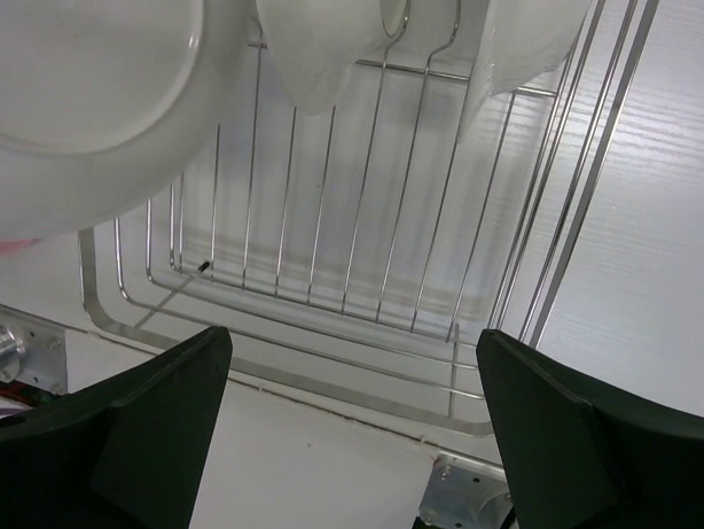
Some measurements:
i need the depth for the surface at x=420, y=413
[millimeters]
298 millimeters

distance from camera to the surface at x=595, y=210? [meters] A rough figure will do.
0.32 meters

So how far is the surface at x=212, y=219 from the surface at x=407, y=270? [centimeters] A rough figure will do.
18 centimeters

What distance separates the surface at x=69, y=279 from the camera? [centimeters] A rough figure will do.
46 centimeters

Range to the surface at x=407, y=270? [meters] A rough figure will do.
0.37 meters

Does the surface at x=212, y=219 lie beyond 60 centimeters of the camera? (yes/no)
no

